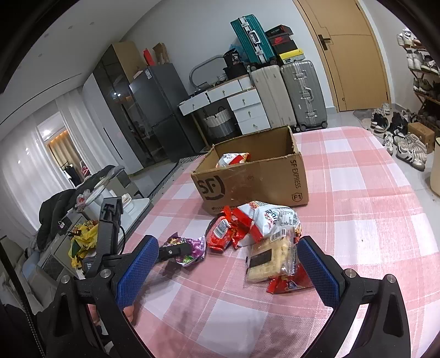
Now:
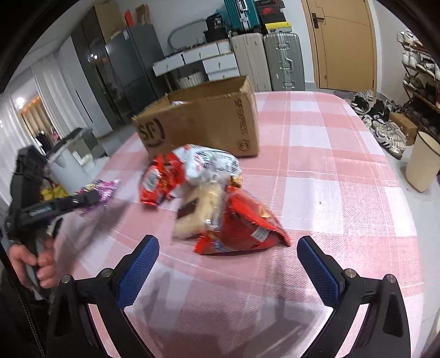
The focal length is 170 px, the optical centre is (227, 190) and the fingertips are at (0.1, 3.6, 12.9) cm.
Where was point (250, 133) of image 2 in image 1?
[302, 187]
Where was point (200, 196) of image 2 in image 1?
[273, 248]
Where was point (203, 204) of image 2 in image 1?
[277, 255]
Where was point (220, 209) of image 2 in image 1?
[292, 258]
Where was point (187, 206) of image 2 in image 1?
[258, 256]
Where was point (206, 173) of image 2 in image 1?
[274, 228]
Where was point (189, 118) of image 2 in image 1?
[249, 175]
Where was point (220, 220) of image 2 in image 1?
[295, 267]
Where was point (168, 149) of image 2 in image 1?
[228, 202]
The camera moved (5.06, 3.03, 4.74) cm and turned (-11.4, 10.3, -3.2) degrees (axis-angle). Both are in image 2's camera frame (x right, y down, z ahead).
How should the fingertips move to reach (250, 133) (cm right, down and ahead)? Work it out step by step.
In image 1: (302, 187)
Lens distortion: too large to triangulate
Depth ≈ 25.5 cm
Right of the camera ≈ 3.6 cm
Down from the camera ≈ -9.0 cm
Offset = (right, down, depth) − fingertips = (3.6, -9.0, 25.5) − (0.1, 3.6, 12.9) = (3.5, -12.6, 12.6) cm
Would the fingertips close on that exact spot? no
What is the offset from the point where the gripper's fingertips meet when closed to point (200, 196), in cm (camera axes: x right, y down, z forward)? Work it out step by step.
In image 1: (273, 248)
Lens distortion: too large to triangulate
Depth ≈ 19.4 cm
Right of the camera = (x − centre x) × depth ÷ focal length = (200 − 227) × 19.4 ÷ 170 = -3.1 cm
Down from the camera = (y − centre y) × depth ÷ focal length = (196 − 190) × 19.4 ÷ 170 = 0.7 cm
Offset = (right, down, depth) − fingertips = (-3.1, 0.7, 19.4) − (0.1, 3.6, 12.9) = (-3.2, -2.9, 6.5) cm
Would the fingertips close on that exact spot? no
